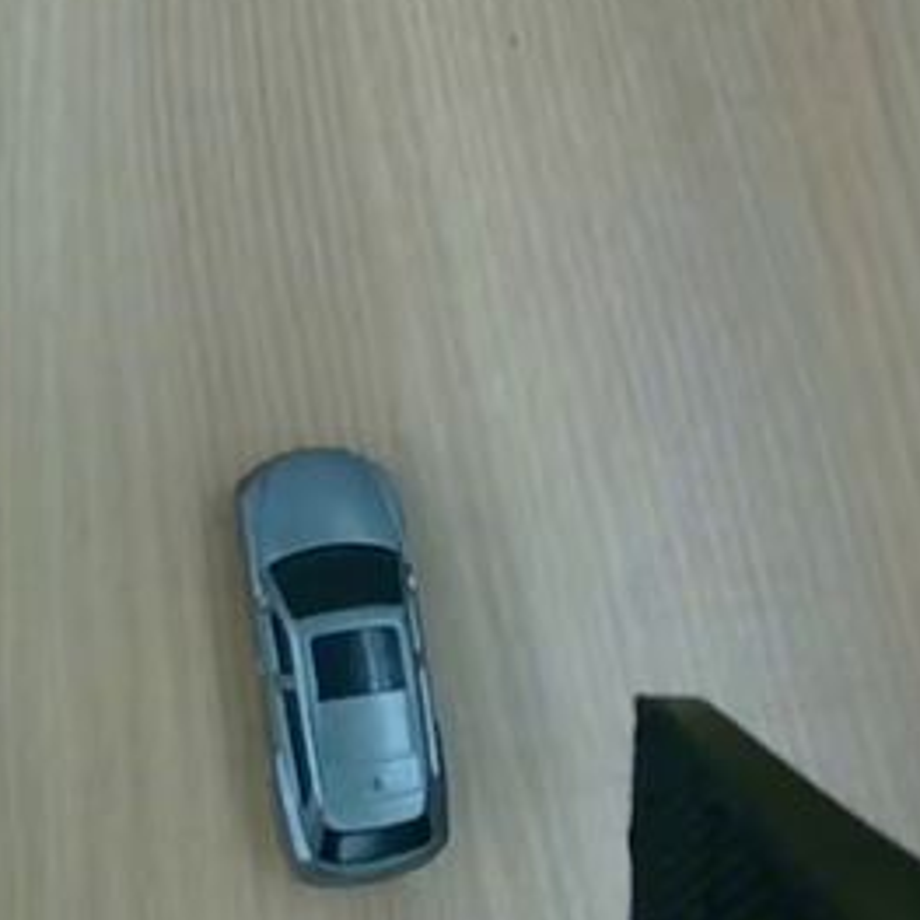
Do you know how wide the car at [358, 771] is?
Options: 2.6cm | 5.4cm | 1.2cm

2.6cm

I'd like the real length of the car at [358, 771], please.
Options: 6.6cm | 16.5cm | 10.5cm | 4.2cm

6.6cm

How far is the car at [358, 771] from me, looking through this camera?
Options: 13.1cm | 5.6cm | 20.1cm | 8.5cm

20.1cm

